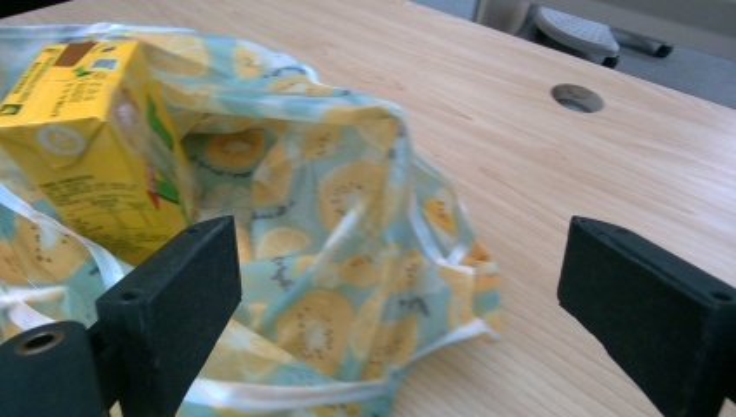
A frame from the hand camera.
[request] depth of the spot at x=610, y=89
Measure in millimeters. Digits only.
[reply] 376
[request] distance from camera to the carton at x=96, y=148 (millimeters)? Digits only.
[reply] 152
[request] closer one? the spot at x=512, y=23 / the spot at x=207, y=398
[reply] spot at x=207, y=398
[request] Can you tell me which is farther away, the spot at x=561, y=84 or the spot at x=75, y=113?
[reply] spot at x=561, y=84
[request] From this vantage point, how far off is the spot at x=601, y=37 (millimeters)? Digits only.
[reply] 1566
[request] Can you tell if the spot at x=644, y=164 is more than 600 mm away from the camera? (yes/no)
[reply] No
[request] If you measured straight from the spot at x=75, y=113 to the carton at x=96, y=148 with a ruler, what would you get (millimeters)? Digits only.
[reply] 15
